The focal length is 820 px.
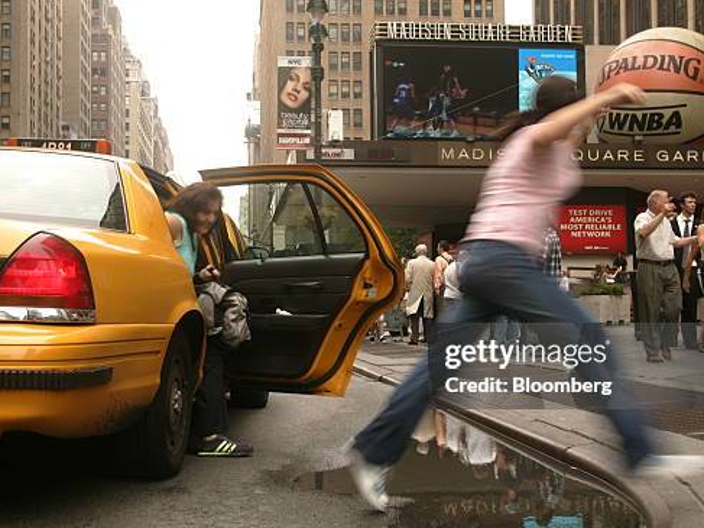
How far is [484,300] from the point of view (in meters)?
3.34

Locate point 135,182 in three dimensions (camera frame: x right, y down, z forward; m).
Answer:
(-1.14, -0.43, 4.32)

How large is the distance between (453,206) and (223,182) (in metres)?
30.8

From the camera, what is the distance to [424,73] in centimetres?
3674

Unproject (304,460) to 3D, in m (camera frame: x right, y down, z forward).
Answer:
(-0.29, 1.18, 4.92)

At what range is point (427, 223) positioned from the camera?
40995mm

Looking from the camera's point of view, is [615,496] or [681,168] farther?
[681,168]

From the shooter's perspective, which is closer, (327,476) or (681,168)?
(327,476)

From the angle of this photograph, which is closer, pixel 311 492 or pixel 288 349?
pixel 311 492

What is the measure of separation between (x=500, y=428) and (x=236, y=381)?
6.16 ft

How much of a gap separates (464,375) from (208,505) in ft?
4.46

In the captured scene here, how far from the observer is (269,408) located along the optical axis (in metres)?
7.23

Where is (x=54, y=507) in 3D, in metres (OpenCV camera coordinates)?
(-1.33, 1.08, 3.67)

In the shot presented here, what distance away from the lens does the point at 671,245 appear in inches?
335

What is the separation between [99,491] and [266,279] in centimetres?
193

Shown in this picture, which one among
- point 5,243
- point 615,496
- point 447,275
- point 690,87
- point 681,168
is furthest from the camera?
point 681,168

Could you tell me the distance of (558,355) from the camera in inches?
153

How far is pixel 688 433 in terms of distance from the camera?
17.1 feet

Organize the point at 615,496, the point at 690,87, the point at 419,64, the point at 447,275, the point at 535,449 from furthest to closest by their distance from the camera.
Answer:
the point at 419,64 → the point at 690,87 → the point at 447,275 → the point at 535,449 → the point at 615,496

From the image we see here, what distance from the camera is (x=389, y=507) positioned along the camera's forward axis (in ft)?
12.5

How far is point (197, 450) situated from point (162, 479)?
0.74m

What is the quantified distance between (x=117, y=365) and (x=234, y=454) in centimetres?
165

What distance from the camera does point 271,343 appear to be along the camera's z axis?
5257 millimetres
